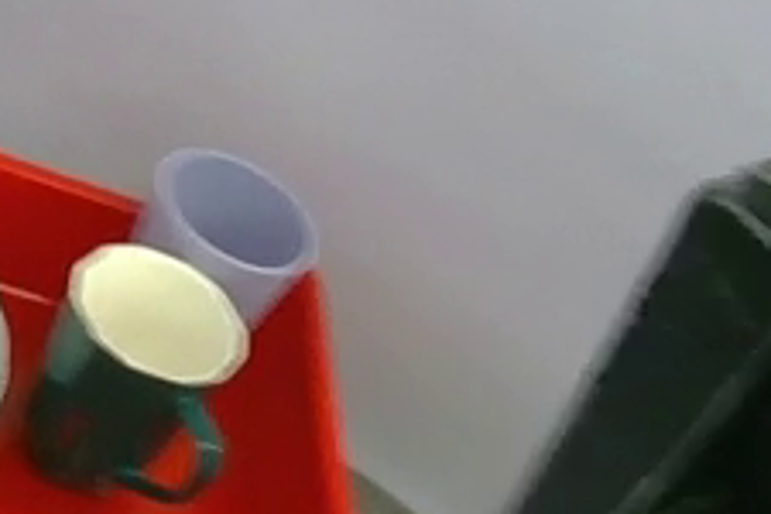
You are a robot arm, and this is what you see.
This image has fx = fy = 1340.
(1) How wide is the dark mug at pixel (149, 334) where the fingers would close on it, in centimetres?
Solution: about 8.2 cm
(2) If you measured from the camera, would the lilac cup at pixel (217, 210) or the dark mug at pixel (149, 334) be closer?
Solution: the dark mug
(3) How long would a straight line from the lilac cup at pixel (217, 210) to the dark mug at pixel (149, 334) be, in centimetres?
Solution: about 12.2 cm
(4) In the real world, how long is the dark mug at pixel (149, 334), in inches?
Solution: about 4.6 in
